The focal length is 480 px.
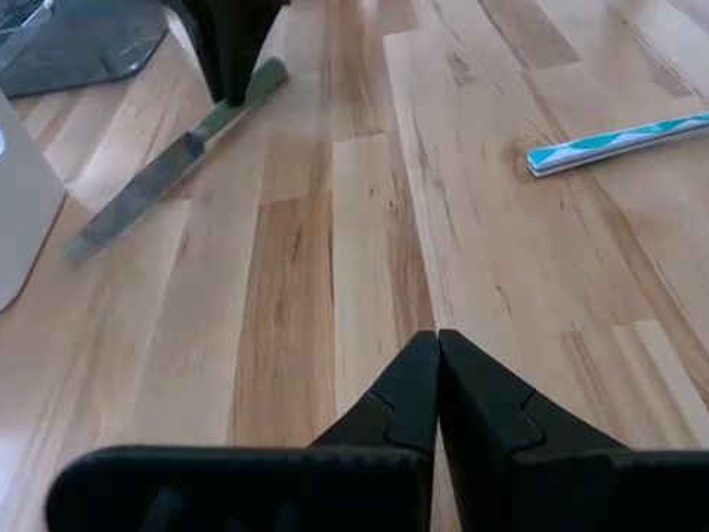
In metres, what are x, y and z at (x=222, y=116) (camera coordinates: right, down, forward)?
(-0.089, -0.102, 0.337)

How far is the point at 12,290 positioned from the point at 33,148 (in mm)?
93

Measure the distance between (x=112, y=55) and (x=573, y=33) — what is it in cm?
37.2

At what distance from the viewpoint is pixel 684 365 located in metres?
0.160

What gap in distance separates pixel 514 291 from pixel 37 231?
269 mm

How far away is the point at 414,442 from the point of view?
0.193ft

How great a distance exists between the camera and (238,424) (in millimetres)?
187

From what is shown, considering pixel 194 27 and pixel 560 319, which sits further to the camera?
pixel 194 27

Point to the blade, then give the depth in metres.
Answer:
(129, 200), 0.302 metres

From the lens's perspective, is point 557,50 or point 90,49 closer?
point 557,50

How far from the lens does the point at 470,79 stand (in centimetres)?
31.9

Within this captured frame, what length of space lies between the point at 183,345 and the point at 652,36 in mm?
349

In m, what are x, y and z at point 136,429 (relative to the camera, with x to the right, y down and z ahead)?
(-0.086, 0.065, 0.197)

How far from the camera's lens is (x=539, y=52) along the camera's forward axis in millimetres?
323

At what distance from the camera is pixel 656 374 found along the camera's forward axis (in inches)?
6.31

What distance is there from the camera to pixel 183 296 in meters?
0.241

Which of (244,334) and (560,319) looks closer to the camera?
(560,319)

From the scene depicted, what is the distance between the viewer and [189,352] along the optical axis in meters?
0.216
